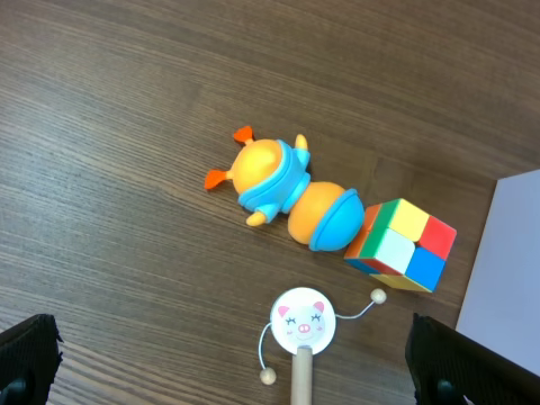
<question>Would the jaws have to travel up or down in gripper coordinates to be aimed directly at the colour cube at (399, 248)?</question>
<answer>Move down.</answer>
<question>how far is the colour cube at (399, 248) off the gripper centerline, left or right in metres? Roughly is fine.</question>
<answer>0.12m to the right or so.</answer>
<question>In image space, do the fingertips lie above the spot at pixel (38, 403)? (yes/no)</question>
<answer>Yes.</answer>
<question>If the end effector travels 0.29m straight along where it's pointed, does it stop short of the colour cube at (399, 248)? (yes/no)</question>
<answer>No</answer>
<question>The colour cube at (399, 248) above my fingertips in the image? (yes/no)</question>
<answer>Yes.</answer>
